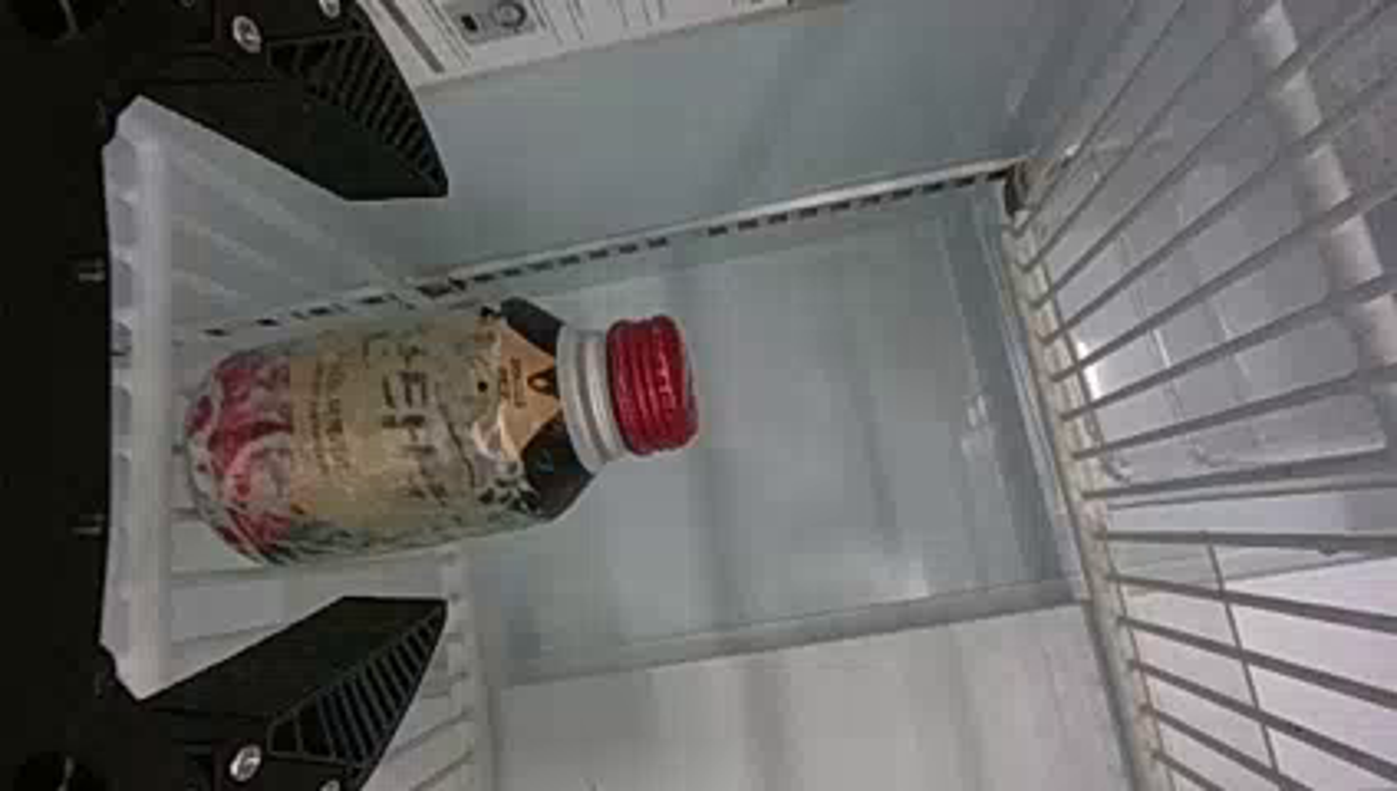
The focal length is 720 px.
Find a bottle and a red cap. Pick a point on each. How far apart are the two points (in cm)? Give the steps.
Bottle: at (403, 436), depth ≈ 17.6 cm
Red cap: at (647, 357), depth ≈ 18.6 cm
Difference across the image ≈ 6.3 cm
Depth difference = 18.6 − 17.6 = 1.0 cm
Distance = √(difference across the image² + depth difference²) = √(6.3² + 1.0²) = 6.4 cm
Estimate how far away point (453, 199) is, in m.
0.271
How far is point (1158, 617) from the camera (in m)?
0.259
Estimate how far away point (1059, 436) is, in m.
0.305
